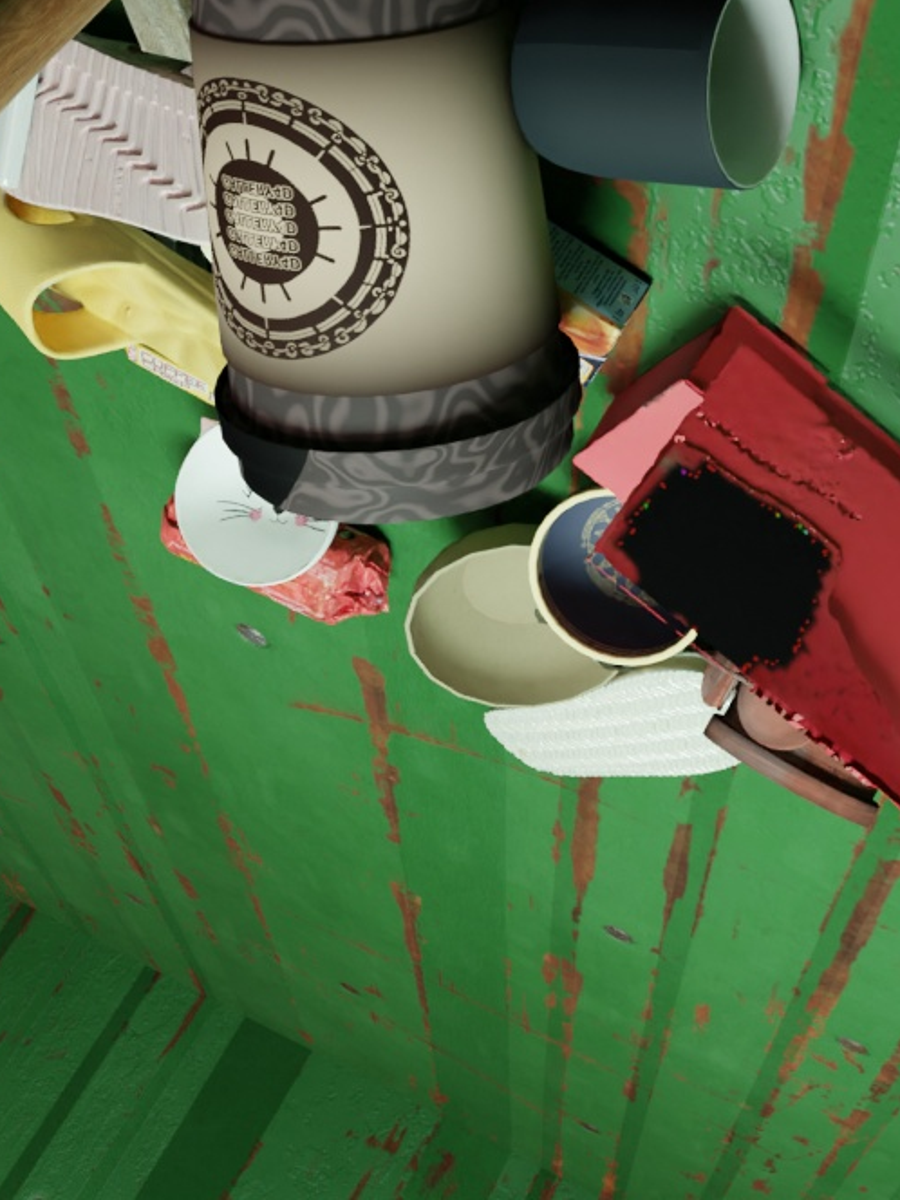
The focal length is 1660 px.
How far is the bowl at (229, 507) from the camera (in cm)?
113.6
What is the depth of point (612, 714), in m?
1.16
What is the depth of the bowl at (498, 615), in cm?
109.2
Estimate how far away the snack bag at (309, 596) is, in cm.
120.1
